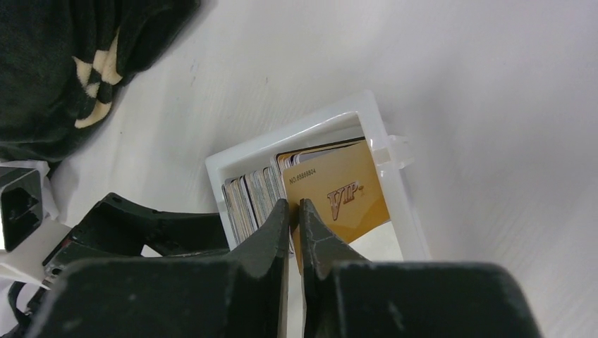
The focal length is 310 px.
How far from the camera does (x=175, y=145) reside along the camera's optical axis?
0.329m

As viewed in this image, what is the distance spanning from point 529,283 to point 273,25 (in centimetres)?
26.7

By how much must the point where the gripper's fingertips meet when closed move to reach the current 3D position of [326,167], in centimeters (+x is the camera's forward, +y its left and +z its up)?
(0.4, -1.6, 1.8)

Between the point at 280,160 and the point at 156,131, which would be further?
the point at 156,131

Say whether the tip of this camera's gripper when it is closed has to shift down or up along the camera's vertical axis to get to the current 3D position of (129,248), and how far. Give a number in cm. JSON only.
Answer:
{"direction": "down", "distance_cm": 4.4}

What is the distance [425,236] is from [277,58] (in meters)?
0.186

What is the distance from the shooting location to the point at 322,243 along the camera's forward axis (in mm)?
90

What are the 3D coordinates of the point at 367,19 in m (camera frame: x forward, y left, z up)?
(0.223, -0.052, 0.111)

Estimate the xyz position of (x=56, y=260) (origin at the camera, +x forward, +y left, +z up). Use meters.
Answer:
(0.176, 0.141, -0.053)

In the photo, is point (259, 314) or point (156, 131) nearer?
point (259, 314)

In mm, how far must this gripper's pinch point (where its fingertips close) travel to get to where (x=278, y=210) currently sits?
27

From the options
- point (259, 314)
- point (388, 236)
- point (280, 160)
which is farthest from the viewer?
point (388, 236)

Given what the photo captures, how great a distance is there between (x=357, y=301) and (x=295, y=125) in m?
0.149

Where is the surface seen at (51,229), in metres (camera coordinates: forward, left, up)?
(0.208, 0.170, -0.041)

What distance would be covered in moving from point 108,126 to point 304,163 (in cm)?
33.9

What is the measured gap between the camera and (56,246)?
202 millimetres

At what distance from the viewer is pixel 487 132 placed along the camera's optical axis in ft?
0.638

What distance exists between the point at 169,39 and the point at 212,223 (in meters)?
0.198

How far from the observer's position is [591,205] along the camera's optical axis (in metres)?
0.174

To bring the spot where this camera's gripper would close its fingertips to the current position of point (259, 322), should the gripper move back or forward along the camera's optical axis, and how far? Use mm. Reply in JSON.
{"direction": "back", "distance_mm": 95}

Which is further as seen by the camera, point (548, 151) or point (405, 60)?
point (405, 60)

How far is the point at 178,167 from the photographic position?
0.330 metres

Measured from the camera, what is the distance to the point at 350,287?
0.032 meters

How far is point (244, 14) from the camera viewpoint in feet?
0.897

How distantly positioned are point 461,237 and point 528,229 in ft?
0.126

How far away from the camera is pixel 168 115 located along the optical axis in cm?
33.2

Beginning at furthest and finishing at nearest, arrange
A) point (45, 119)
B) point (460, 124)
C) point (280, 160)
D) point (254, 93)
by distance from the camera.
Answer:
point (45, 119)
point (254, 93)
point (460, 124)
point (280, 160)
